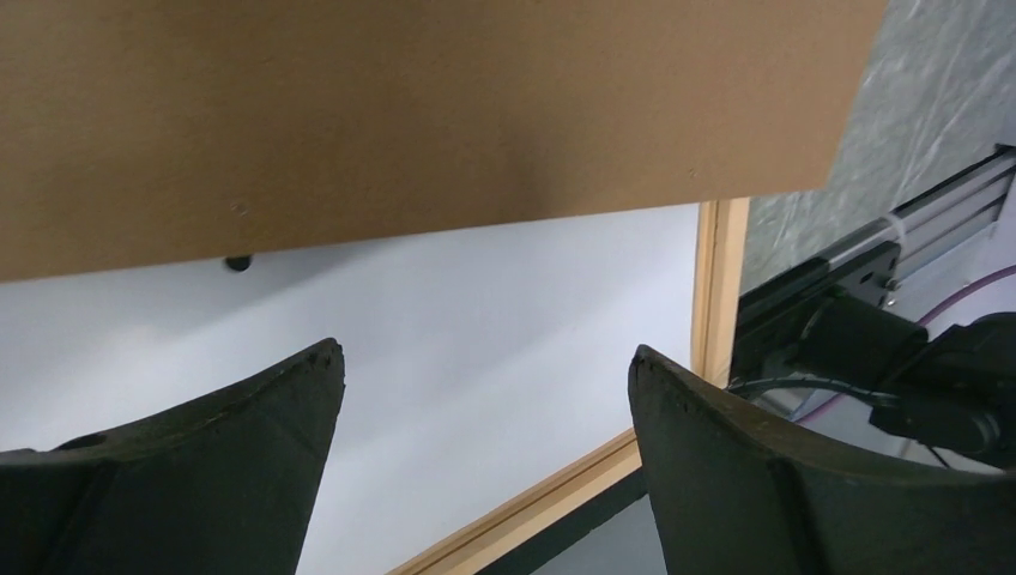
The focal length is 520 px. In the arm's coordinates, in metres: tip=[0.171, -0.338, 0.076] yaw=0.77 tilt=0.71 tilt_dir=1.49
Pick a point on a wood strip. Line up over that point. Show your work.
Wood strip: pixel (502, 530)
Going straight down, the gripper lands at: (399, 275)
Error right in the picture ≈ 0.041 m
Error up in the picture ≈ -0.152 m
Picture right, in the arm's axes = (cos(yaw), sin(yaw)) = (cos(0.77), sin(0.77)) = (0.718, 0.696)
Picture up, in the arm's axes = (-sin(yaw), cos(yaw)) = (-0.696, 0.718)
Move = error right · picture right + error up · picture up = 0.041 · (0.718, 0.696) + (-0.152) · (-0.696, 0.718) = (0.135, -0.081) m
Target = tip + move = (0.171, -0.338) + (0.135, -0.081) = (0.306, -0.419) m
Distance to move = √(0.135² + (-0.081)²) = 0.157 m
Lined up to begin with (within 0.02 m)? 0.157 ≥ 0.02, so no
